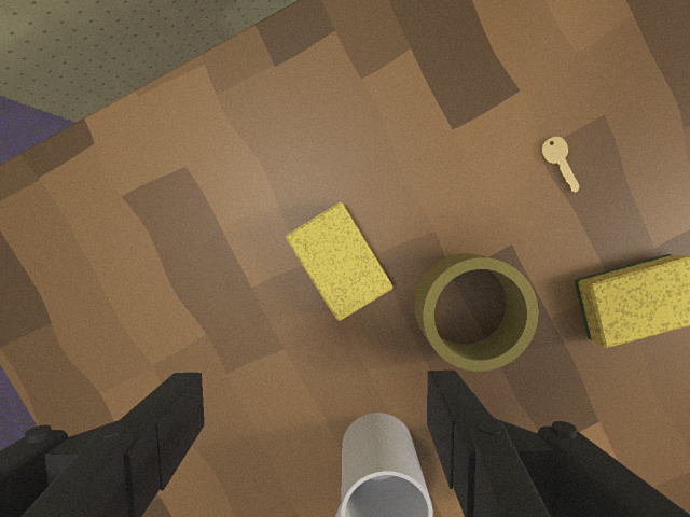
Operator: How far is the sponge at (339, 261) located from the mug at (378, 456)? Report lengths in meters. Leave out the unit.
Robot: 0.157
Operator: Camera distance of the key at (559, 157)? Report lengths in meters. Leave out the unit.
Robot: 0.399
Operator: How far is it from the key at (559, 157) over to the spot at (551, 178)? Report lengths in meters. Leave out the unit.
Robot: 0.019
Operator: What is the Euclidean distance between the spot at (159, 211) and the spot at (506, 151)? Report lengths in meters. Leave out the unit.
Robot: 0.317
